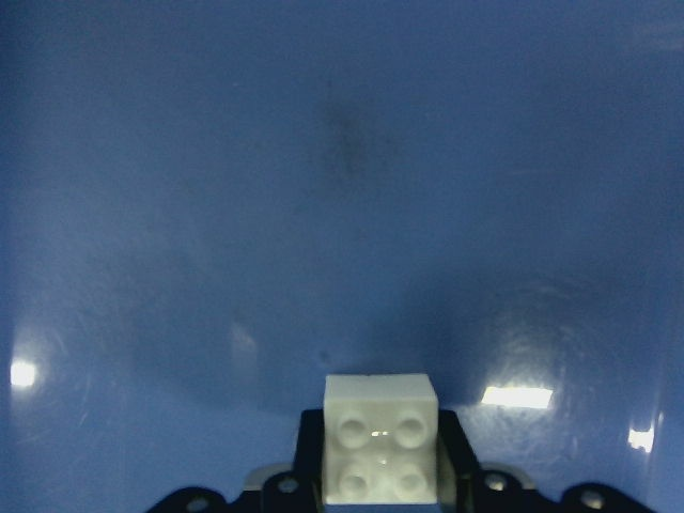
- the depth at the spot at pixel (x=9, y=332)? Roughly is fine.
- The camera is 16 centimetres from the spot at pixel (x=9, y=332).
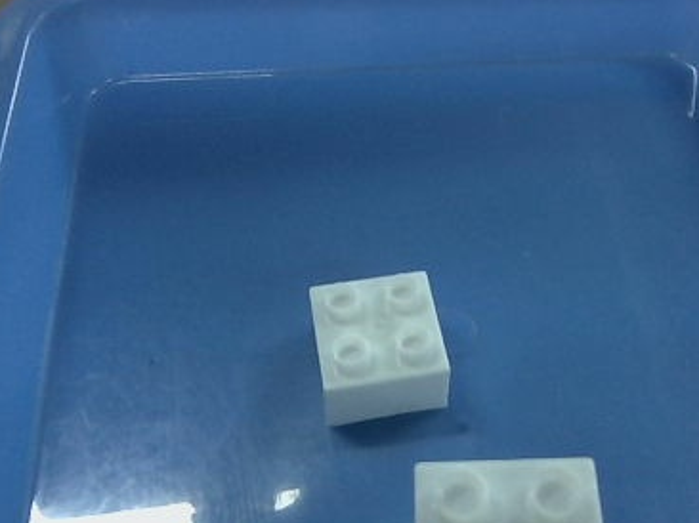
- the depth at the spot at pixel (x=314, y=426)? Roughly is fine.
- The camera is 23 centimetres from the spot at pixel (x=314, y=426).
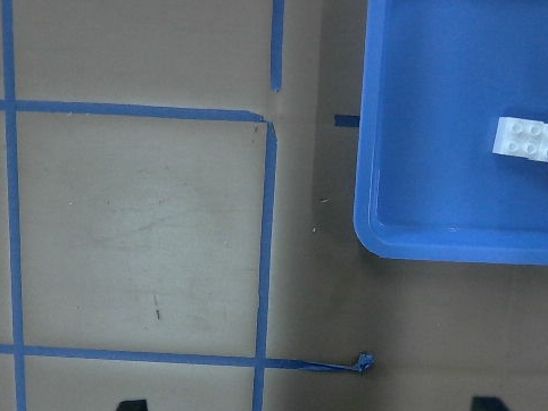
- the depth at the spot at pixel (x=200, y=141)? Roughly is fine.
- The camera is 49 centimetres from the spot at pixel (x=200, y=141).
